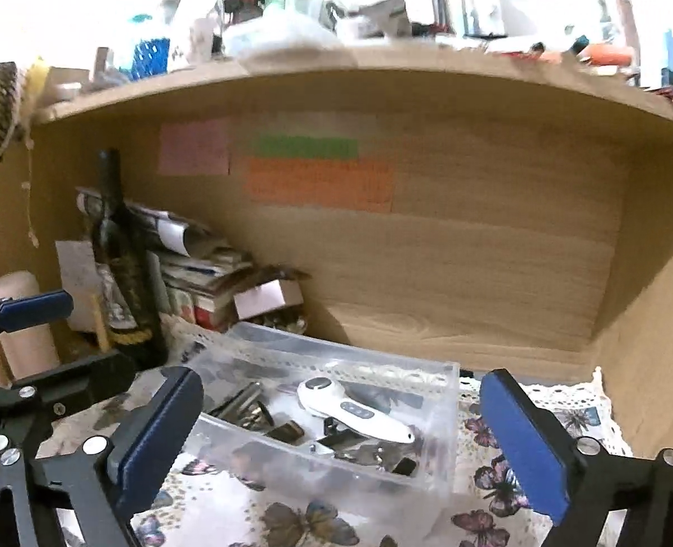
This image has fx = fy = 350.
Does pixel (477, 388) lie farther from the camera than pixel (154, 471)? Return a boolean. True
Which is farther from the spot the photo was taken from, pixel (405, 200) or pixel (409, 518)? Pixel (405, 200)
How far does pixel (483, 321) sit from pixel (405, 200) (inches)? ~7.7 inches
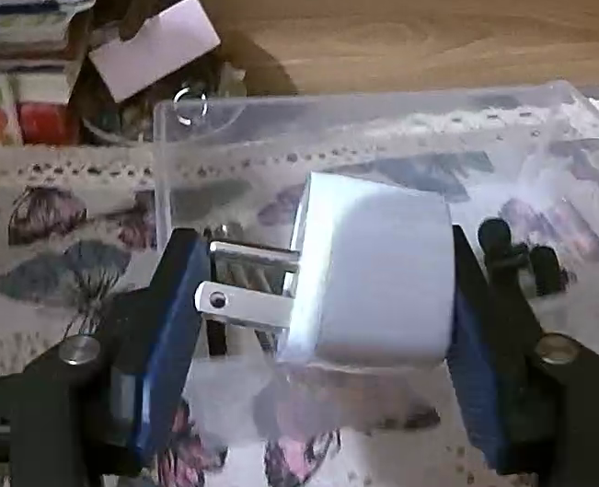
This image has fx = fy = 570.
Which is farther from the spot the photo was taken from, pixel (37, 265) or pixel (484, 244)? Pixel (484, 244)
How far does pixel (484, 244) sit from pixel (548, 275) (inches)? ~1.7 inches
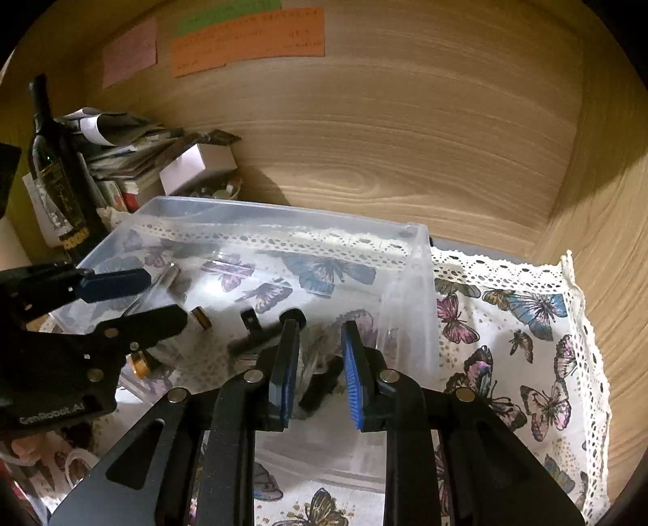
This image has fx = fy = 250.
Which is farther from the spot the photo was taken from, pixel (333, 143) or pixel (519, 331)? Pixel (333, 143)
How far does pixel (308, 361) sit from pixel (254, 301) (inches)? ~2.9 inches
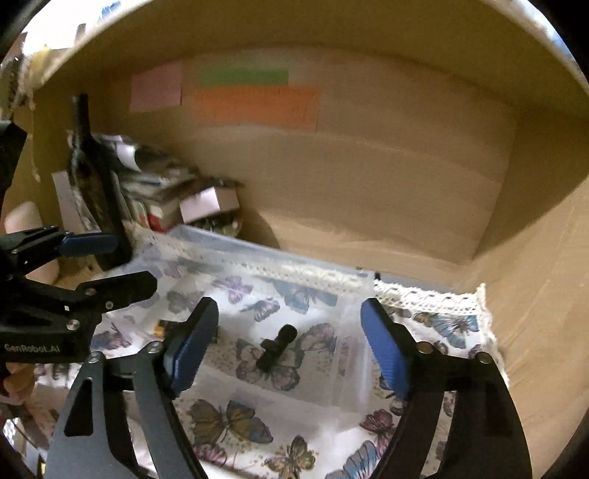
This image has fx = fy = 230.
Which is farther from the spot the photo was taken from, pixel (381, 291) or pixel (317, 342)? Pixel (381, 291)
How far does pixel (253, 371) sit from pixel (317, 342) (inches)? ~3.2 inches
